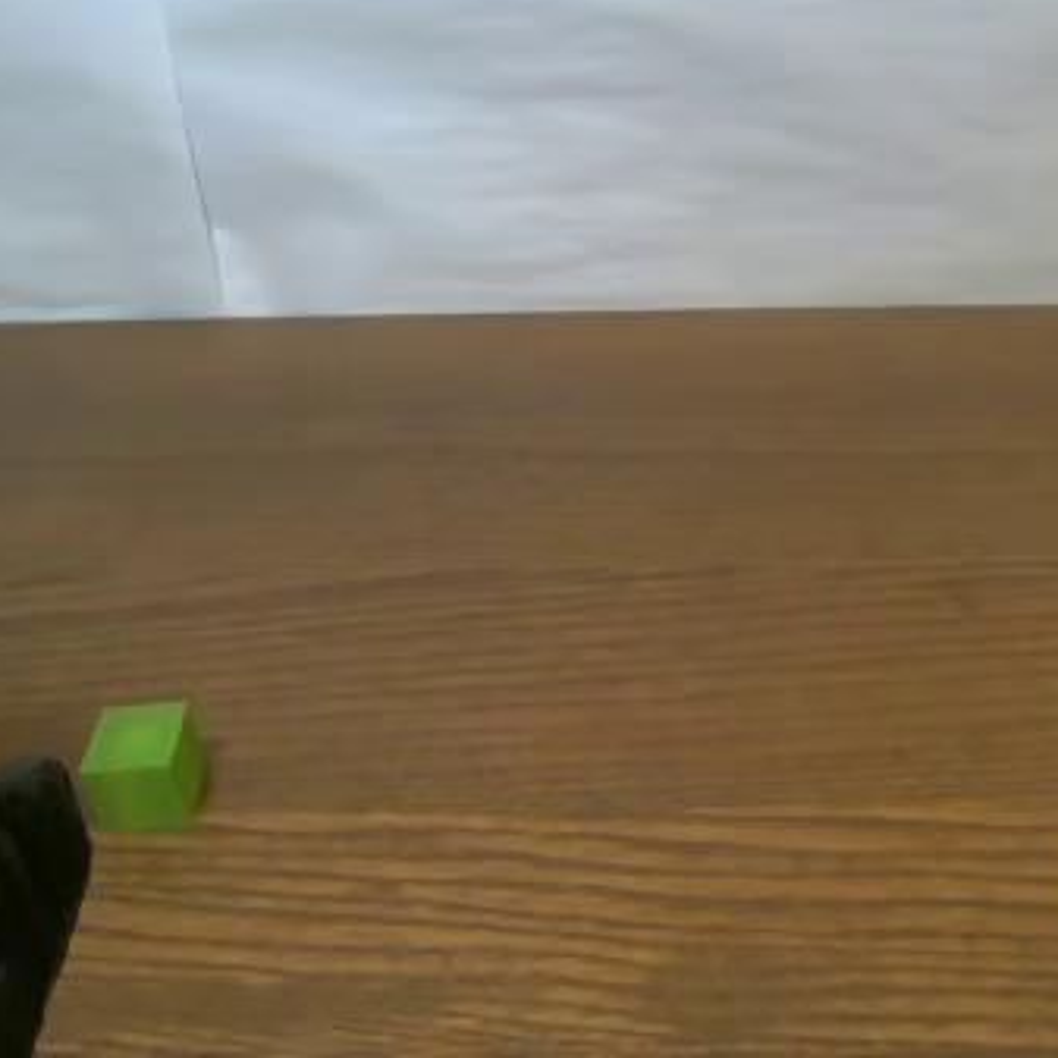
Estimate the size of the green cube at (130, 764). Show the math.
Physical size ≈ 3.5 cm
Opposite edges: (83, 764), (205, 764)
Size in pixels = 205 - 83 = 122 px
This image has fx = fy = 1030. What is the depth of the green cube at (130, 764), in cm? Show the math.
Distance = focal length * physical size / size in pixels = 1030 * 3.5 / 122 = 29.5 cm
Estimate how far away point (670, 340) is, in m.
0.600
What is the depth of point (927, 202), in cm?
59.7
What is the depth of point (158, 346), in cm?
61.1
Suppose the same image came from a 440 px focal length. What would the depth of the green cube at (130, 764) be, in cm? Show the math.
Distance = focal length * physical size / size in pixels = 440 * 3.5 / 122 = 12.6 cm
